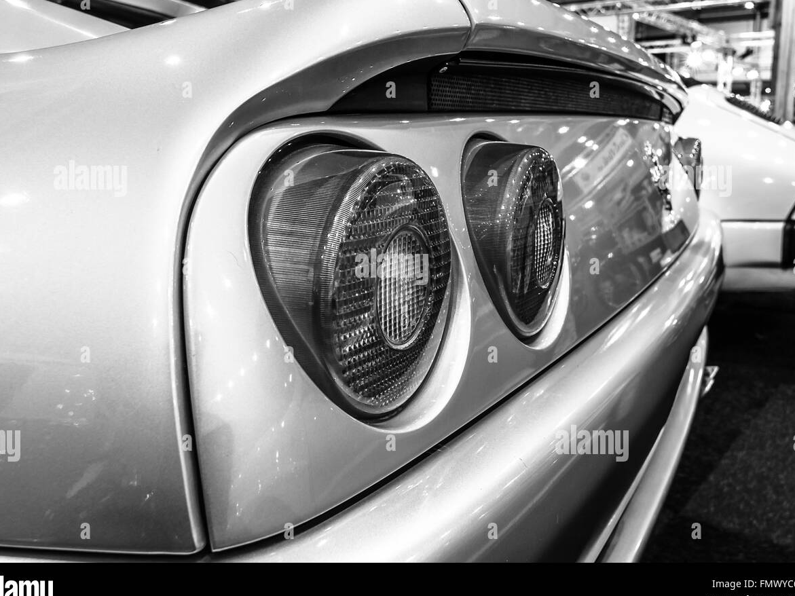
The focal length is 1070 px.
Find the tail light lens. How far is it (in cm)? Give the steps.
Location: (355, 269)
Edges: (320, 144), (389, 415)
Size in pixels = √((389 − 320)² + (415 − 144)²) = 280 px
Real size ≈ 17.9 cm
Depth = focal length × real size ÷ size in pixels = 1070 × 17.9 ÷ 280 = 68.4 cm
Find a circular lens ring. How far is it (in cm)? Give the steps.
Location: (342, 275)
Edges: (371, 415), (394, 155)
Size in pixels = √((394 − 371)² + (415 − 155)²) = 261 px
Real size ≈ 17.0 cm
Depth = focal length × real size ÷ size in pixels = 1070 × 17.0 ÷ 261 = 69.7 cm
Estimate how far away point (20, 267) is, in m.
0.641
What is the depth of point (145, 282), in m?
0.629
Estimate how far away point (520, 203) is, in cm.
82.2
